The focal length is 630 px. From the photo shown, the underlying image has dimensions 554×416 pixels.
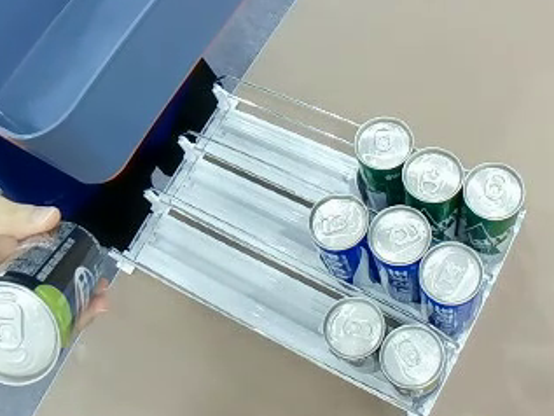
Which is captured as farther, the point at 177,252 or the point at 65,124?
the point at 177,252

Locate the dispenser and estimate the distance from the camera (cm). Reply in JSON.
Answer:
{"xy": [247, 254], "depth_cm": 67.6}

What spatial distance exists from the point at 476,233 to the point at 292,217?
0.217 metres

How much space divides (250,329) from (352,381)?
0.396ft

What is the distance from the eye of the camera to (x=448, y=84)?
27.65 inches

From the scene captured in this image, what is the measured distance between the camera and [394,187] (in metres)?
0.557

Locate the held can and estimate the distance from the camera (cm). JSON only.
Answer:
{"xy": [23, 313], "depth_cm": 26.5}

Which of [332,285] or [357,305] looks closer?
[357,305]

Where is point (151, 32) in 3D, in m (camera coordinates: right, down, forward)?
(-0.095, -0.133, 0.456)

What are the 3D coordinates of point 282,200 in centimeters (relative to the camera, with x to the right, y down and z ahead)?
(0.6, -0.9, 69.0)

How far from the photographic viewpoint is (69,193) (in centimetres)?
80.6

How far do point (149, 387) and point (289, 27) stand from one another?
47.2cm

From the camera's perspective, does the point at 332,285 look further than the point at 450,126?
No

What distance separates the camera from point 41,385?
164.6 centimetres

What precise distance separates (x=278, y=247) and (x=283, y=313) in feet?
0.239

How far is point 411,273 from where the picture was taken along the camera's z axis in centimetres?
50.9

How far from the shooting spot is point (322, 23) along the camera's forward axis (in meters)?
0.776

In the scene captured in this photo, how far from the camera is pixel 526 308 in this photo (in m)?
0.591

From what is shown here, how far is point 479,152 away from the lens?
0.664 meters
